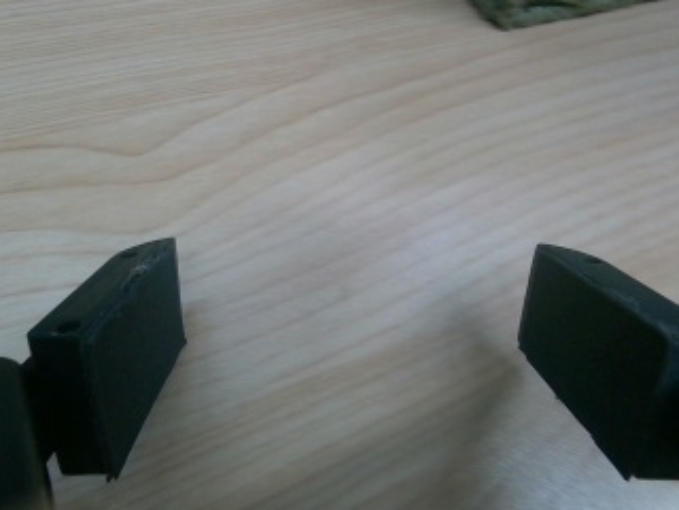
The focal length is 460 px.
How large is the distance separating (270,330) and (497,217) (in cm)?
6.8

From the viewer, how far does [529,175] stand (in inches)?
5.35

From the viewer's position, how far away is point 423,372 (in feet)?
0.343

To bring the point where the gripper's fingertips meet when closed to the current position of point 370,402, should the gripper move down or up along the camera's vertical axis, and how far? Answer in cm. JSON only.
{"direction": "down", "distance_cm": 2.4}

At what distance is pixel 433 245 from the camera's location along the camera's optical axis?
12.1cm

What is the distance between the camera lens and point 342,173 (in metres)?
0.129

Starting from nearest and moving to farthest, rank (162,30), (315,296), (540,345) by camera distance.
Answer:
(540,345) < (315,296) < (162,30)

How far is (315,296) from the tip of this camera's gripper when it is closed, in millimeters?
9

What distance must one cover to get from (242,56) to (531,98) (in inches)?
3.70

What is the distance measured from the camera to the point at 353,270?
0.115 m

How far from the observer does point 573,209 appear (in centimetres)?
13.2

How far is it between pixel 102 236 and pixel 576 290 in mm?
104

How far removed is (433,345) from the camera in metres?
0.108

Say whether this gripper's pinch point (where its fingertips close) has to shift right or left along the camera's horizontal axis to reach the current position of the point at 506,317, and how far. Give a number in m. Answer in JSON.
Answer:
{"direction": "right", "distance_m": 0.038}

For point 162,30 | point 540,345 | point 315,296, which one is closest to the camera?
point 540,345

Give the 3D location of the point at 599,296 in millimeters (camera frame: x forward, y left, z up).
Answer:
(75, -41, -6)

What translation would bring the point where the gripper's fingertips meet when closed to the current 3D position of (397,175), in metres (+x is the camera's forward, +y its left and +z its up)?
(0.017, -0.014, 0.030)

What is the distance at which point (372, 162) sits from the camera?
13.2 cm

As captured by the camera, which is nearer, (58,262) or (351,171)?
(58,262)

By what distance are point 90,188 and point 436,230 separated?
0.092 m

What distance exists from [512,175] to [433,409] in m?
0.072

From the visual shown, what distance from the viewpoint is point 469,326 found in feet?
0.365

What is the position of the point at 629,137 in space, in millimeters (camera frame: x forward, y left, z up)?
(148, -90, 37)

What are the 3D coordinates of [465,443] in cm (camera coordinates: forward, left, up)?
(9.8, -2.6, -4.0)
